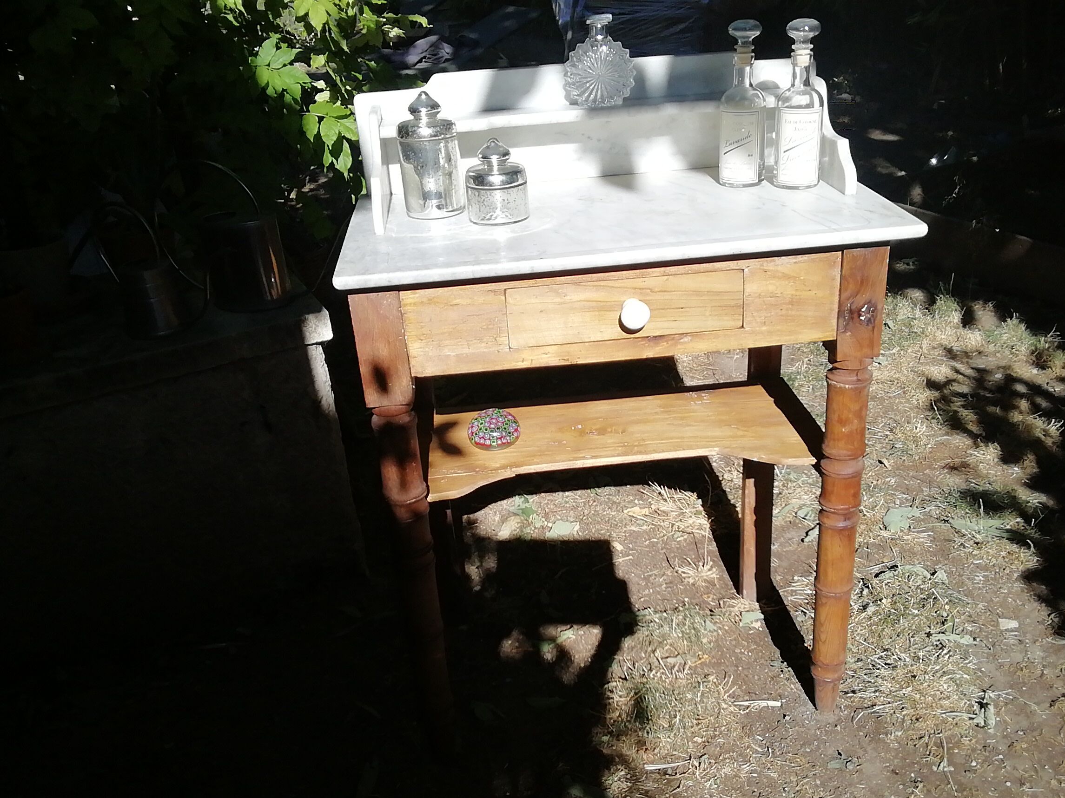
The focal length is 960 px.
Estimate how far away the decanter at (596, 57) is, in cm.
136.6
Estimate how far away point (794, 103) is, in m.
1.285
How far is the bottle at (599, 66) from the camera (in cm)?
136.6
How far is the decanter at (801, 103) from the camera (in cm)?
131.8
